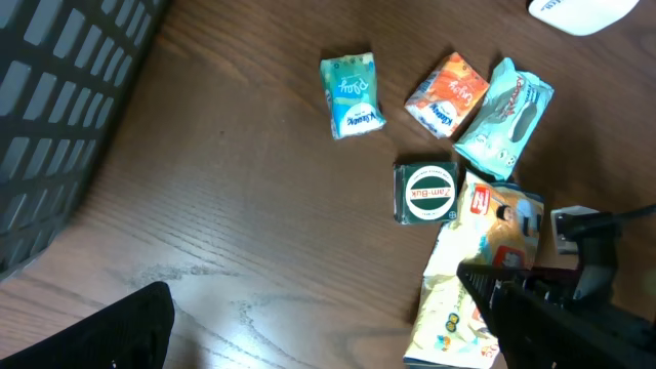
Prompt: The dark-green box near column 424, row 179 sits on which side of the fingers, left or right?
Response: Confirmed: right.

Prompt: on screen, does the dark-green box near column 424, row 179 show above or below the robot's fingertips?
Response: The dark-green box near column 424, row 179 appears above the robot's fingertips in the picture.

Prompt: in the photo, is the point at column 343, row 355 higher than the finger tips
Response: No.

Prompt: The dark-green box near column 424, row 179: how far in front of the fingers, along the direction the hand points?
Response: 237 millimeters from the fingertips.

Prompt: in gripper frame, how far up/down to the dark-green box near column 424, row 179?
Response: You'd move 73 millimeters down.

